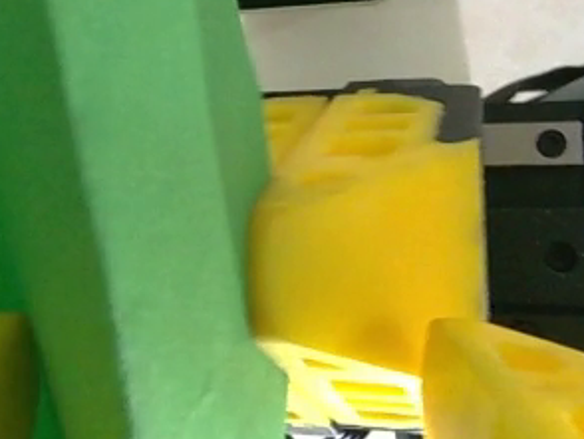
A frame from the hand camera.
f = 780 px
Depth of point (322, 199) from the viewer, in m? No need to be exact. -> Maybe 0.09 m.
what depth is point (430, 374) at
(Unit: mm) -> 96 mm or so.
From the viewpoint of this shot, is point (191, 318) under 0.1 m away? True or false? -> true
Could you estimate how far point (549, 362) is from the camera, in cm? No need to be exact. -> 8 cm, roughly.
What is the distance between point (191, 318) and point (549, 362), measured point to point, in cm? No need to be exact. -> Close to 4 cm.
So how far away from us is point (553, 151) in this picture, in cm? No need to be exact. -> Approximately 17 cm.
